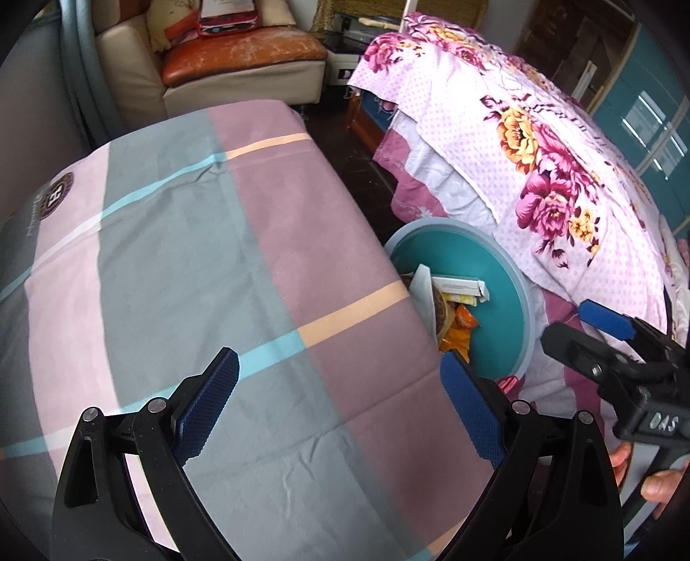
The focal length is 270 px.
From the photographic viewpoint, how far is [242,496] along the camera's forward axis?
0.124m

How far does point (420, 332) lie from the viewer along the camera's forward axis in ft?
0.643

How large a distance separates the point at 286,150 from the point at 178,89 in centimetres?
82.5

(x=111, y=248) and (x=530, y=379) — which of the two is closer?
(x=111, y=248)

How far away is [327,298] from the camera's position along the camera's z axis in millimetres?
195

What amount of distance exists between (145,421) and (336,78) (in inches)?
59.10

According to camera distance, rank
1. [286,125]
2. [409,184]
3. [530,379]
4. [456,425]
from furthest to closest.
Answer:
[409,184] → [530,379] → [286,125] → [456,425]

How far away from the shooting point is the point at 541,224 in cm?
32.3

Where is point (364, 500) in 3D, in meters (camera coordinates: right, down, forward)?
(0.019, 0.151, 0.135)

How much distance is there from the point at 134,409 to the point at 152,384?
28 mm

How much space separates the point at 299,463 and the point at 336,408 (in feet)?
0.152

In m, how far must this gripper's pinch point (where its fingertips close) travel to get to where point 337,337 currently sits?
0.054

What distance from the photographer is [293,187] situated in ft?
0.774

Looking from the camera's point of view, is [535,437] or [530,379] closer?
[535,437]

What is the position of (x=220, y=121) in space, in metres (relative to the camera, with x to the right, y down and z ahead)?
(-0.152, -0.206, 0.274)

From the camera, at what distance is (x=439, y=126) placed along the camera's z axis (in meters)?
0.422

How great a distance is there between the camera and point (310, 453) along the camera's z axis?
0.480 ft

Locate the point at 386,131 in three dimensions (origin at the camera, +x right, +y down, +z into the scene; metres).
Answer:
(0.132, -0.405, 0.632)

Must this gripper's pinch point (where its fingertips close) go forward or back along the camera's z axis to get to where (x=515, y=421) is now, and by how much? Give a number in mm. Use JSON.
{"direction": "back", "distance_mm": 71}

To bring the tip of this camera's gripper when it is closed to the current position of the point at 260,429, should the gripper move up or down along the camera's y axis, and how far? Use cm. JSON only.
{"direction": "down", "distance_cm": 6.2}

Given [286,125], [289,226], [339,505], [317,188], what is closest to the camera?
[339,505]

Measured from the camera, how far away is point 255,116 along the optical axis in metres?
0.288

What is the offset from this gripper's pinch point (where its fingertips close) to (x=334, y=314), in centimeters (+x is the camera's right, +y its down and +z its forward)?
(-0.2, -1.0, 6.0)

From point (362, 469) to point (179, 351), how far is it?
152 mm

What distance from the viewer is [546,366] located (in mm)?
357

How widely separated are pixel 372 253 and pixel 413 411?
5.11 inches

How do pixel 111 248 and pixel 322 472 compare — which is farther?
pixel 111 248
